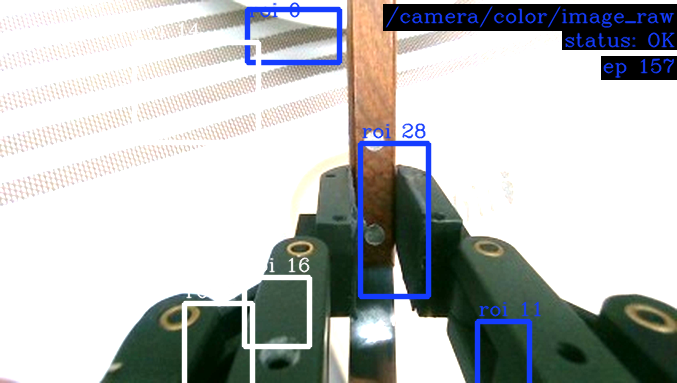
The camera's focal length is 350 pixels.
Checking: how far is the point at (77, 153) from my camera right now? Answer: 15.9cm
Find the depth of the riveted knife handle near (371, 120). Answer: 9.5cm
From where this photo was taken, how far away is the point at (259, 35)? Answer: 20.0cm
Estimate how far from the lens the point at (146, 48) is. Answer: 18.4cm
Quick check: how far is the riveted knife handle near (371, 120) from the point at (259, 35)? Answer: 13.7cm
